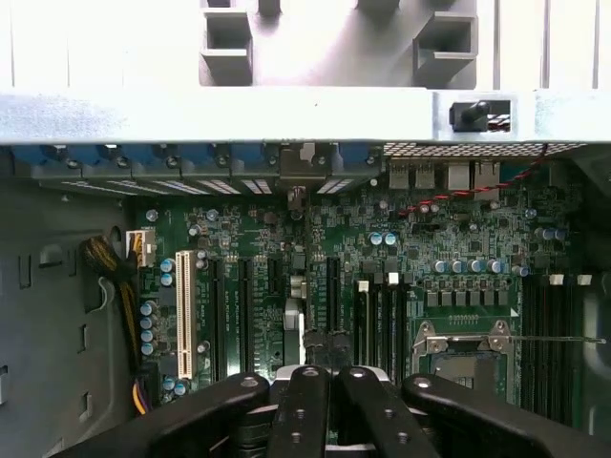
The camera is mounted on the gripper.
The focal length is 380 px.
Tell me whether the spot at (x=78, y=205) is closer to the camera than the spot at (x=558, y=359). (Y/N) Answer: Y.
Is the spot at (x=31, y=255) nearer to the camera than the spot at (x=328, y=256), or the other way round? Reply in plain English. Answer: Checking the spot at (x=328, y=256) against the spot at (x=31, y=255), the one with less depth is the spot at (x=31, y=255).
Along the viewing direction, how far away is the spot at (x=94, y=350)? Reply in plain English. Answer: From the look of it, the spot at (x=94, y=350) is 8.6 inches from the camera.
